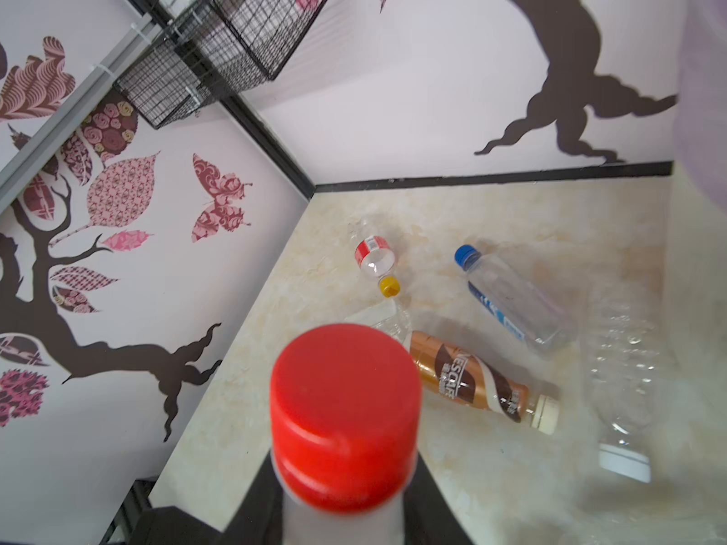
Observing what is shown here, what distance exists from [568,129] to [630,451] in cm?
37.1

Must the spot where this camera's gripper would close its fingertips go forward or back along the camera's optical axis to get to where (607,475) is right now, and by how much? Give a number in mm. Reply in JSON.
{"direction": "forward", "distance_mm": 201}

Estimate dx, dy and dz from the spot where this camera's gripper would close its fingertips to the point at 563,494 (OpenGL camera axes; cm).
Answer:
(19.1, -14.5, -20.8)

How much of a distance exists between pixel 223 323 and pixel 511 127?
694mm

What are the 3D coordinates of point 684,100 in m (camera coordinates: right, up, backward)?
(0.166, 0.083, -0.168)

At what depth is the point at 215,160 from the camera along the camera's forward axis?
65.2 cm

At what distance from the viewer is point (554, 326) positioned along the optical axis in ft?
1.088

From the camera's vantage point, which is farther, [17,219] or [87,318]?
[87,318]

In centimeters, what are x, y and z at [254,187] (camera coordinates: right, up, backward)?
(-27.2, 19.7, -73.4)

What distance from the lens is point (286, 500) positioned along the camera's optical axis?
67 mm

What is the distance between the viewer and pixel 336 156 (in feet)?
2.274

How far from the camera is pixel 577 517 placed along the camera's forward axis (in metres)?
0.294

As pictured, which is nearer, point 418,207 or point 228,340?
point 418,207

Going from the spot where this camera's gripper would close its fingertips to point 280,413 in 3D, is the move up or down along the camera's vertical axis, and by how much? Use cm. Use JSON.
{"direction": "up", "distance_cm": 2.3}

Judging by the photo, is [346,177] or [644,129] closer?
[644,129]

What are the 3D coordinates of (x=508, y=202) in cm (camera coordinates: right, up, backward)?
(22.2, 10.2, -48.6)

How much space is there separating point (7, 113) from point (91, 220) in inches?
6.72

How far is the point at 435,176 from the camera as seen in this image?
2.028 feet

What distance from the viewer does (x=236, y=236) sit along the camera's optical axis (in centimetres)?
71.3

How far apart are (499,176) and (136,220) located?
26.33 inches

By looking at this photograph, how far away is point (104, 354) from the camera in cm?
54.3

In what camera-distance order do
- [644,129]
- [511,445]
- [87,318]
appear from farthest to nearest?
[87,318] > [644,129] > [511,445]

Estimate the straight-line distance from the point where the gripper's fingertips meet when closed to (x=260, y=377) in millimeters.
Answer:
537

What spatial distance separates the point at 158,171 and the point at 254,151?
0.736 feet

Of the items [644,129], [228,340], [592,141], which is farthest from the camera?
[228,340]

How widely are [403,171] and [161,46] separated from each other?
504mm

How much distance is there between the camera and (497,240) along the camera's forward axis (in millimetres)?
464
